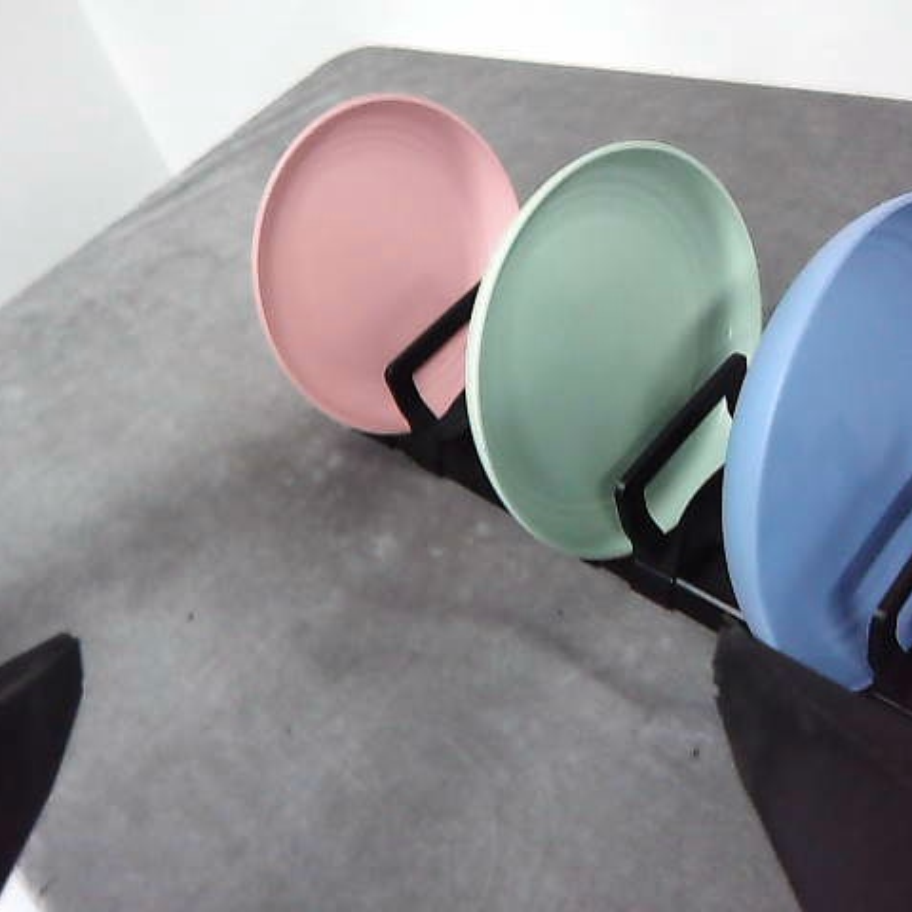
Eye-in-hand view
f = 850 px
If a curtain were drawn across the photo starting from the right edge, would the blue plate near 861,426 be hidden before the centre is?
Yes
Measured horizontally, which side edge of the photo is a shorter distance from the green plate near 620,293: left or right?
Right
